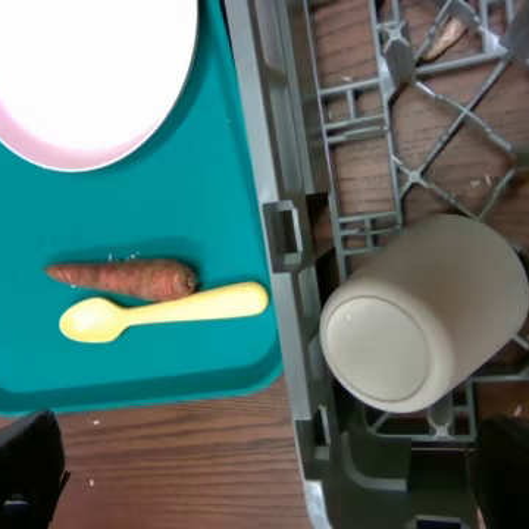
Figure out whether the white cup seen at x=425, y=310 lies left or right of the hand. right
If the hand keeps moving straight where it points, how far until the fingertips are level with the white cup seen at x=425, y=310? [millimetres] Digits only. 74
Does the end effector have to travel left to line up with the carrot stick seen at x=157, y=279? yes
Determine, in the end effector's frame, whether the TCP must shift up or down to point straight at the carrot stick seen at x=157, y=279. down
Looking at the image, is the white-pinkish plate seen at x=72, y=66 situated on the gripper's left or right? left
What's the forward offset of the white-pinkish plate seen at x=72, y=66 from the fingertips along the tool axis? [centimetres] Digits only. 27.2
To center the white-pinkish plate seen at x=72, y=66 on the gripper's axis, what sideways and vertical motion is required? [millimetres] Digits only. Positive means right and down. -132, -58
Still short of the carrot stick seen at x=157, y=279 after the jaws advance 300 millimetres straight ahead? no
